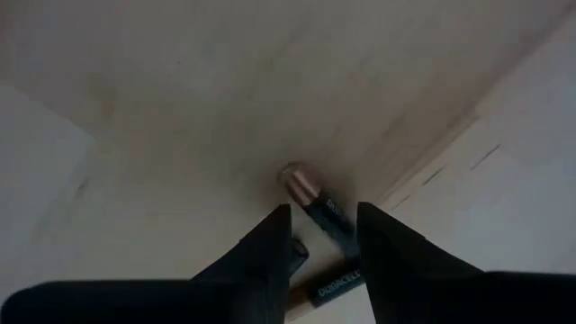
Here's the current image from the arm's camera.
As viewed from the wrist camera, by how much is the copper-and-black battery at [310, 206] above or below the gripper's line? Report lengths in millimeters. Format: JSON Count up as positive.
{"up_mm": 5}
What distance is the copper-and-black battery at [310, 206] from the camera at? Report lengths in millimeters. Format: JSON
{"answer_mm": 104}
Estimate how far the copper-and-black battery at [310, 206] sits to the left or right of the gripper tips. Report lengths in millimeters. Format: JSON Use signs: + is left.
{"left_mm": 3}
